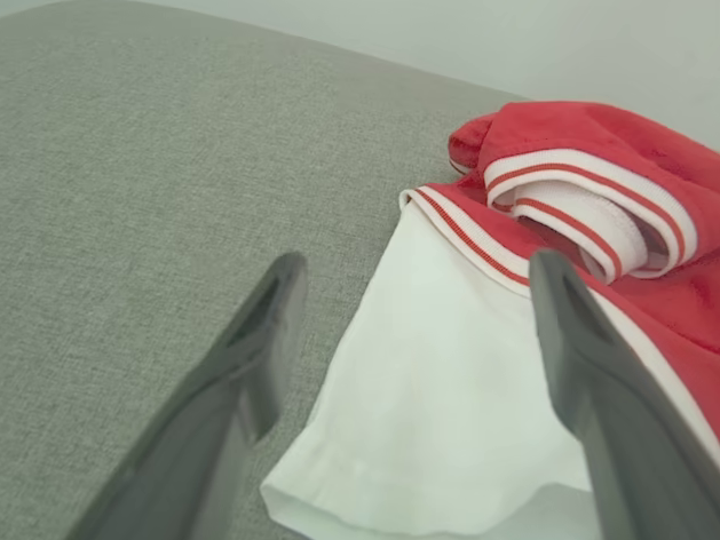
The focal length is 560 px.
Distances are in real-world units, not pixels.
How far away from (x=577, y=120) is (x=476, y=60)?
393 mm

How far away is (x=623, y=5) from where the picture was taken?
0.526m

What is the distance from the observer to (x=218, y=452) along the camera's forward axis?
7.5cm

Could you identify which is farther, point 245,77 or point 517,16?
point 517,16

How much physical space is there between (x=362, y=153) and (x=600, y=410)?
0.244 metres

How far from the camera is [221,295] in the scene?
0.217 m

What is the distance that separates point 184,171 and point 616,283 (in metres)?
0.200

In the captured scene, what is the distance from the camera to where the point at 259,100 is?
33.4 centimetres

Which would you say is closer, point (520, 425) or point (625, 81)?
point (520, 425)

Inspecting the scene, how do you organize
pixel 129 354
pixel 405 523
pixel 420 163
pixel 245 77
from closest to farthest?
pixel 405 523 → pixel 129 354 → pixel 420 163 → pixel 245 77

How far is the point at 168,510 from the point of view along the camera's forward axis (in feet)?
0.224

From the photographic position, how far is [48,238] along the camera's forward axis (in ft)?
0.747

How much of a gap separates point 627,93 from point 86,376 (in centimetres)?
58.6

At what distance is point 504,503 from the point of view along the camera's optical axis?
0.170 metres

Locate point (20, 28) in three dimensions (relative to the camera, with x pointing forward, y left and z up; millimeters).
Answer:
(376, 222, 159)

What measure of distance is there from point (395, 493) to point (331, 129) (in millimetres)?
208

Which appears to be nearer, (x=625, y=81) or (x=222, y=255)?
(x=222, y=255)

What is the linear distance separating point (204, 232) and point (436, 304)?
0.102m

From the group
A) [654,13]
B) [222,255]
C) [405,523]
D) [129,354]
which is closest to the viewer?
[405,523]

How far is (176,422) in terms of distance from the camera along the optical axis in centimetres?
7.7

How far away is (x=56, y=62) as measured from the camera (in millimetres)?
340

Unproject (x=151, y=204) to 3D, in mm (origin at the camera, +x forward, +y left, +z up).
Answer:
(248, 89, 29)

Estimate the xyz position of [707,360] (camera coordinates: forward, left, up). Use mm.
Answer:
(182, -120, -32)
